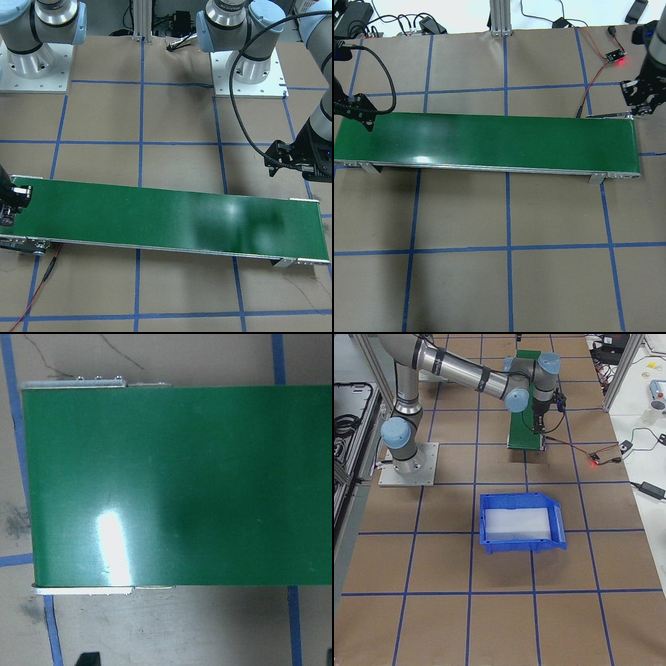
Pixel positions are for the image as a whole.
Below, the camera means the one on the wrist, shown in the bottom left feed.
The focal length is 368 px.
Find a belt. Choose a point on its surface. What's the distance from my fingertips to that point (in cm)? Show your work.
Where the fingertips would meet: pixel (210, 658), depth ≈ 16.0 cm
Belt: pixel (228, 486), depth ≈ 27.9 cm
Ahead = object depth − fingertip depth = 27.9 − 16.0 = 11.9 cm
Right of the fingertips ≈ 2.2 cm
Down from the fingertips ≈ -8.7 cm
Straight-line distance = √(ahead² + right² + down²) = √(11.9² + 2.2² + (-8.7)²) = 14.9 cm
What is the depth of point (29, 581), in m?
0.362
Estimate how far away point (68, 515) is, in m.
0.283
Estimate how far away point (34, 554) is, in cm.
28.7
